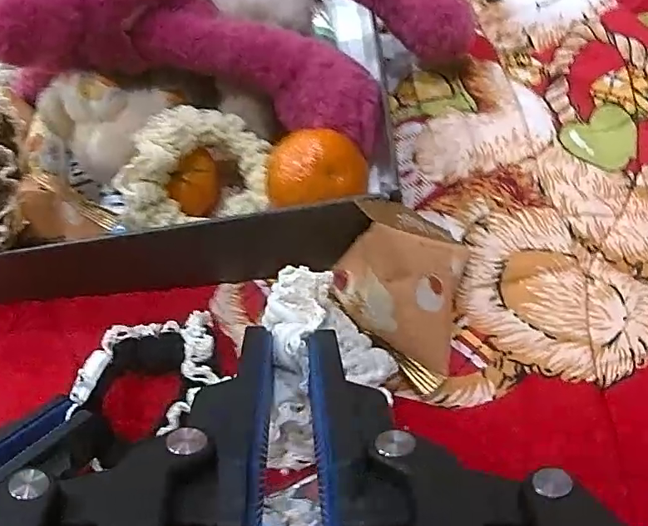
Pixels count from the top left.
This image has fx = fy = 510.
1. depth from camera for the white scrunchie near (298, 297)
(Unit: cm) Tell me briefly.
Its depth is about 13.7 cm.
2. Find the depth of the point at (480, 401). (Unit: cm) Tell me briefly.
The depth is 15.4 cm.
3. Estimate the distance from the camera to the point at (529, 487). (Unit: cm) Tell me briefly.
I'd say 6.9 cm.
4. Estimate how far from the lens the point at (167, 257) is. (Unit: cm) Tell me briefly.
18.7 cm from the camera.
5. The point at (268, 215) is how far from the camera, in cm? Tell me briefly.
About 16.4 cm.
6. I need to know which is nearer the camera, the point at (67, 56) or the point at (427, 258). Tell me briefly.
Looks like the point at (427, 258).
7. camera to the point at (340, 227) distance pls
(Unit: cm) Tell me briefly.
Maybe 16.9 cm.
